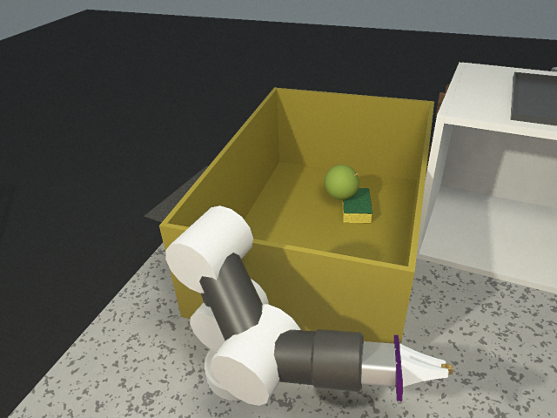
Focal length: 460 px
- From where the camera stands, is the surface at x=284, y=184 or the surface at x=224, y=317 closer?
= surface at x=224, y=317
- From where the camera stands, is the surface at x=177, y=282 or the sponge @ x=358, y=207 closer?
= surface at x=177, y=282
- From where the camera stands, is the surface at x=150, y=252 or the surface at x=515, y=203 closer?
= surface at x=515, y=203
